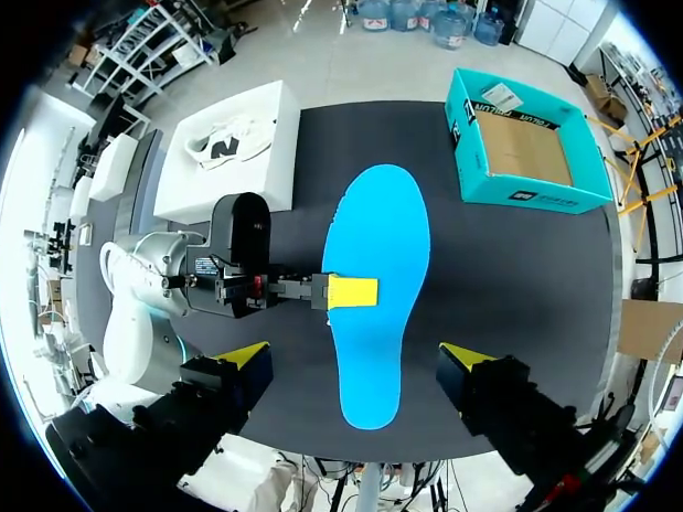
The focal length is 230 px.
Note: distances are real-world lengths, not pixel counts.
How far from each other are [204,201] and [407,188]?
0.428 m

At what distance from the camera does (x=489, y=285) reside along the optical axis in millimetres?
434

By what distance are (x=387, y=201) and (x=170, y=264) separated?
21.9cm

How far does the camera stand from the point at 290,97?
0.478 meters

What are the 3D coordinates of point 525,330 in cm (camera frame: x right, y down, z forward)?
(43.7, 17.6, 40.2)

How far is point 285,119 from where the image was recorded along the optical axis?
457 millimetres

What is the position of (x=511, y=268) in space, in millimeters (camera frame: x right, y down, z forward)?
(386, 26, 426)

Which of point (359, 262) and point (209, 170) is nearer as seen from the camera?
point (359, 262)

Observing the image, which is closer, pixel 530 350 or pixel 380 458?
pixel 530 350

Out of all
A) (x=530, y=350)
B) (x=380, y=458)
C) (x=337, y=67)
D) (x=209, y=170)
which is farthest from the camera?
(x=337, y=67)

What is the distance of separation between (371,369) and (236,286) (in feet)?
0.442

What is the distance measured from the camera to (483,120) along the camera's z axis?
1.493 ft

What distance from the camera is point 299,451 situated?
0.480m

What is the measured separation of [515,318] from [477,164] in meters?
0.355

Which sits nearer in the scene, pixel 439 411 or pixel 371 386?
pixel 371 386

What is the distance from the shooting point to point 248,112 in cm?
49.1

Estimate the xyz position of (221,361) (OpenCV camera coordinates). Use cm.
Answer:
(-4.9, 4.2, 7.7)

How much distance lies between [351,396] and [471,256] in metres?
0.397

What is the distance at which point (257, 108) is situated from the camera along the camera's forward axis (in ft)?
1.612

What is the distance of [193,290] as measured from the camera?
0.186 metres

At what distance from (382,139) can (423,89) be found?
1321mm

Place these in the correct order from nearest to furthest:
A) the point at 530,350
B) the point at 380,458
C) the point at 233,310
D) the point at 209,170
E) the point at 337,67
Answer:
1. the point at 233,310
2. the point at 530,350
3. the point at 380,458
4. the point at 209,170
5. the point at 337,67

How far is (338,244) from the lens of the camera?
0.193 metres
